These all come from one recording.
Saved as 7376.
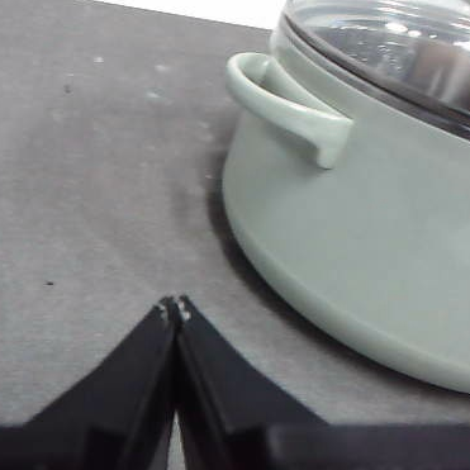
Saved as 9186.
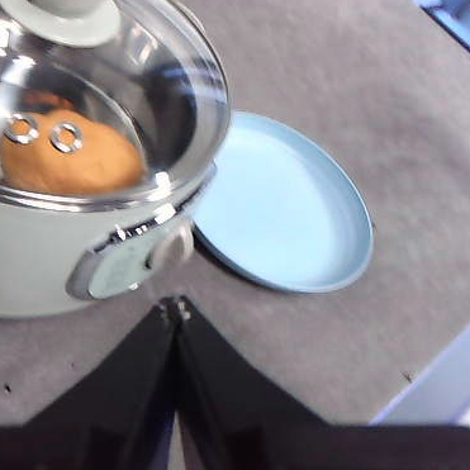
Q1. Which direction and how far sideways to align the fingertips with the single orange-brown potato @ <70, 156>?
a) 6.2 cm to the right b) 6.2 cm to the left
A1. b

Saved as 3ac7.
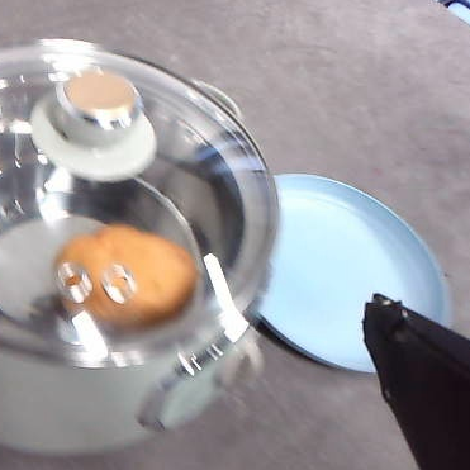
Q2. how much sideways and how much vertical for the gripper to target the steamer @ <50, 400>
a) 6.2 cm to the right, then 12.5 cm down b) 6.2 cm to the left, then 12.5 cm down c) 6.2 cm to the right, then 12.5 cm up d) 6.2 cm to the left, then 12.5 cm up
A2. b

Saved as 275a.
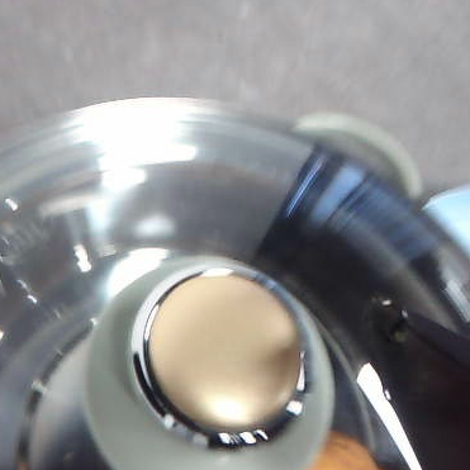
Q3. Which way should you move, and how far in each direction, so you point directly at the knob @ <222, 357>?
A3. 1.2 cm to the right, then 1.6 cm down

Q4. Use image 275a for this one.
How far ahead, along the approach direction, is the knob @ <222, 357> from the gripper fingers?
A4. 0.6 cm

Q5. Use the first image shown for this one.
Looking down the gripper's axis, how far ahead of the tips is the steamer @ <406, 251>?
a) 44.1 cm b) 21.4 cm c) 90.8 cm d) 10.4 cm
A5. d

